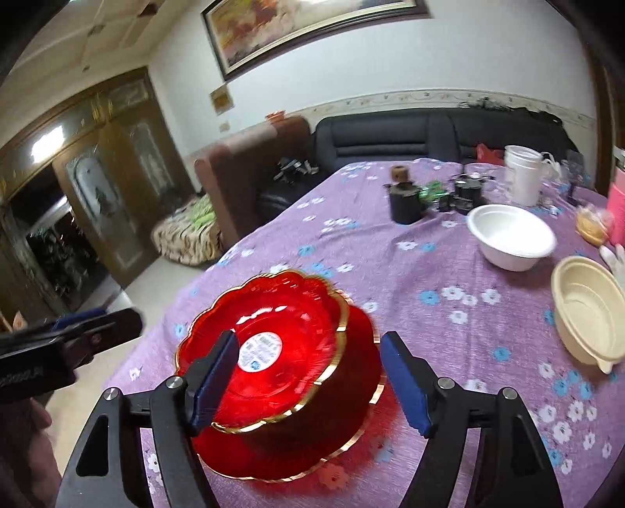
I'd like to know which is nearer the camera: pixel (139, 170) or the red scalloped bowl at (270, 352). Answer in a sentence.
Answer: Of pixel (139, 170) and the red scalloped bowl at (270, 352), the camera is closer to the red scalloped bowl at (270, 352).
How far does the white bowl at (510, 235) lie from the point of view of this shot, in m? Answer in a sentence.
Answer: The white bowl at (510, 235) lies at roughly 0.252 meters from the camera.
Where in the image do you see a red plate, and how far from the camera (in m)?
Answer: (336, 446), 0.123 meters
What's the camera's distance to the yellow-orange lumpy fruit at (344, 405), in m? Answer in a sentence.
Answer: I'd need a view that shows the yellow-orange lumpy fruit, and this one doesn't.
